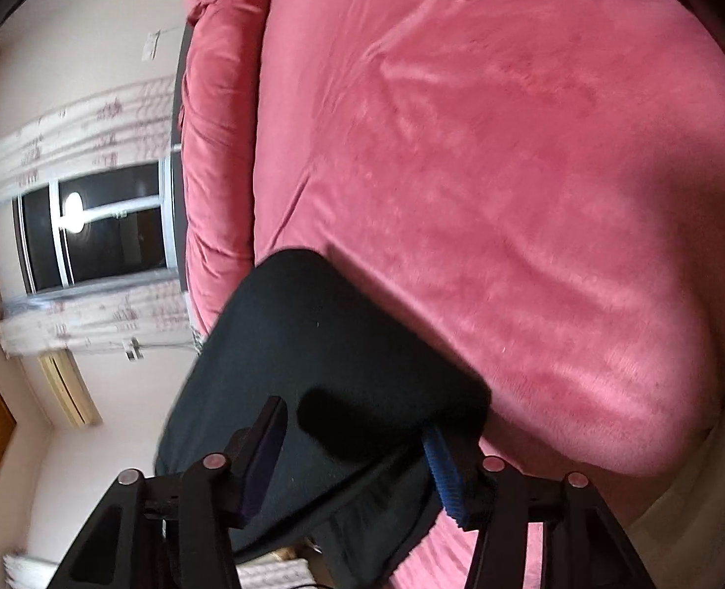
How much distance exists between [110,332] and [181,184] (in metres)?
1.172

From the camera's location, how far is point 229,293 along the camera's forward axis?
2.419ft

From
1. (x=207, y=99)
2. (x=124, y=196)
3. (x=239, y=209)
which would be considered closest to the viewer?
(x=207, y=99)

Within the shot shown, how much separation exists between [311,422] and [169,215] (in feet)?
7.018

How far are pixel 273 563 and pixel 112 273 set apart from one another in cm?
217.2

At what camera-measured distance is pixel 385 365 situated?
0.364 ft

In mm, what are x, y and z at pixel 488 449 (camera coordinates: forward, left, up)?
(97, -49, -57)

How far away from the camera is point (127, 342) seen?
1706 millimetres

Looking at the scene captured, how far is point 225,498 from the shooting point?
5.6 cm

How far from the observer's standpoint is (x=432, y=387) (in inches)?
3.92

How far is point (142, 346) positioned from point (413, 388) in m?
2.389

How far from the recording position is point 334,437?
106mm

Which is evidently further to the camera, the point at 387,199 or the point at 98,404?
the point at 98,404

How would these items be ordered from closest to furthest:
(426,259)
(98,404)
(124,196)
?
1. (426,259)
2. (124,196)
3. (98,404)

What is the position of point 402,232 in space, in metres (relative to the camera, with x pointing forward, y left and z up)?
(0.127, -0.017, 0.027)

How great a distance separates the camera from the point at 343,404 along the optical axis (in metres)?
0.108

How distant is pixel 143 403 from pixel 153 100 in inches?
90.75

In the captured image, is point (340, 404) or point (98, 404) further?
point (98, 404)

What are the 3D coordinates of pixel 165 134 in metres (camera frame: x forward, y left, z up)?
(1.363, 1.169, 1.008)

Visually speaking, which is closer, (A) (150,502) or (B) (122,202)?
(A) (150,502)

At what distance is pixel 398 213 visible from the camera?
0.417 feet

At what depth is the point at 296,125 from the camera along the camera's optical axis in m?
0.225

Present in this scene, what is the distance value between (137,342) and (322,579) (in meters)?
1.984
